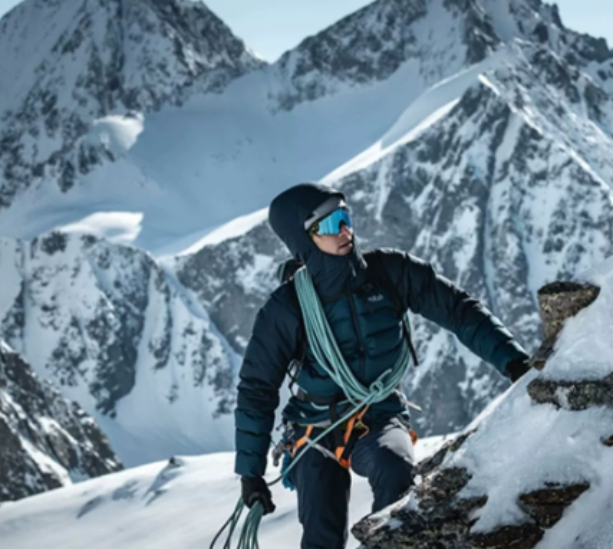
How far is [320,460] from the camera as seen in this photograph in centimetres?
504

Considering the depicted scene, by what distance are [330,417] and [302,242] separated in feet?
3.37

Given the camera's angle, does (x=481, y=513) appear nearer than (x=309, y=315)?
Yes

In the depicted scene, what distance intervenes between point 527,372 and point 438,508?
93cm

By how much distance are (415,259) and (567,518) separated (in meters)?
1.96

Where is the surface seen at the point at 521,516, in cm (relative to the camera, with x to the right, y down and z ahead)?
(97, 109, 403)

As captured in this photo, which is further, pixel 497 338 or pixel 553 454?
pixel 497 338

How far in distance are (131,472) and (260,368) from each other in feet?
63.5

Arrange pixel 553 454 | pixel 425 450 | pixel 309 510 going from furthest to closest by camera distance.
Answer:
pixel 425 450
pixel 309 510
pixel 553 454

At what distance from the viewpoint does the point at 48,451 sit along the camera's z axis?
66491mm

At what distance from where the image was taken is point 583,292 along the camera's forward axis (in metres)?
4.60

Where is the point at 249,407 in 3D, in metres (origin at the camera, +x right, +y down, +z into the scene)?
(-0.33, 0.77, 5.22)

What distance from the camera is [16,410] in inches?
2592

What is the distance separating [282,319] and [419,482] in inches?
49.4

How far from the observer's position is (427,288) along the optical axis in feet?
18.0

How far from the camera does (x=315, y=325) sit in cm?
520

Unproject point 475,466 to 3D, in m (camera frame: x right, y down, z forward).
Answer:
(0.85, 0.96, 4.50)

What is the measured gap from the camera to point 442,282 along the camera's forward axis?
5.49 m

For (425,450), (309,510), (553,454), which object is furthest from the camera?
(425,450)

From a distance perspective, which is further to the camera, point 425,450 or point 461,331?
point 425,450

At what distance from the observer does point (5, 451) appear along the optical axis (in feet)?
199

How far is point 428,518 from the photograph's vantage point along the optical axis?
4.37 meters

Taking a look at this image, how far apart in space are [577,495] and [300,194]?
2.32 meters
